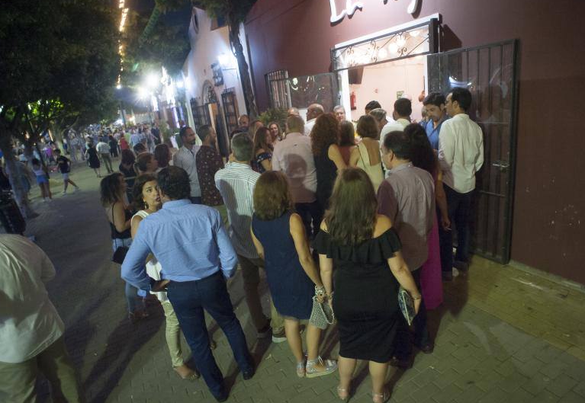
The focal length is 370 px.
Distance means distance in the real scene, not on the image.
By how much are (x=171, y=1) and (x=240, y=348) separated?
12721mm

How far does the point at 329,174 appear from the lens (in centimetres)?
433

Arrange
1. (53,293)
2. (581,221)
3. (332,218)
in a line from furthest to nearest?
(53,293), (581,221), (332,218)

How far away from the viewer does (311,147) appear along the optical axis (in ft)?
14.5

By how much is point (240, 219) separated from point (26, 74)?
7139 millimetres

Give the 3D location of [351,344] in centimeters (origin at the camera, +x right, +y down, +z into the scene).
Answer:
(40, 97, 250)

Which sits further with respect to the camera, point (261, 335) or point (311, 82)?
point (311, 82)

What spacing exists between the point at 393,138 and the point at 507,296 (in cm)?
228

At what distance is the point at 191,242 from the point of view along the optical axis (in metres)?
2.61

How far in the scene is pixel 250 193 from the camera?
333cm

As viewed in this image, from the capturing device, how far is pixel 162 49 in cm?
1880

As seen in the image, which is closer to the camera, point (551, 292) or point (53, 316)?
point (53, 316)

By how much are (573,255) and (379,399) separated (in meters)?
2.54

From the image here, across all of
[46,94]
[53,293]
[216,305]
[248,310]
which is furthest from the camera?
[46,94]

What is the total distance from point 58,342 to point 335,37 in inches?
247

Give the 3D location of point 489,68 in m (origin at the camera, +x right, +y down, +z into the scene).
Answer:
(2.10, -1.42, 3.93)

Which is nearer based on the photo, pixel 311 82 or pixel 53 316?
pixel 53 316

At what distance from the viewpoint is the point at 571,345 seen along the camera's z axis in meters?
3.06

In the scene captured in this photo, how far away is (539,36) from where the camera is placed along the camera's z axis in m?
3.43

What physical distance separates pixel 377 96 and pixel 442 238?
6.83 metres

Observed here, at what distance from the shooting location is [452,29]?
4363mm

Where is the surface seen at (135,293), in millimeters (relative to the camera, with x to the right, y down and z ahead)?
(-1747, 1026, 4110)

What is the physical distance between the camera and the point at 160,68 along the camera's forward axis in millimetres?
21313
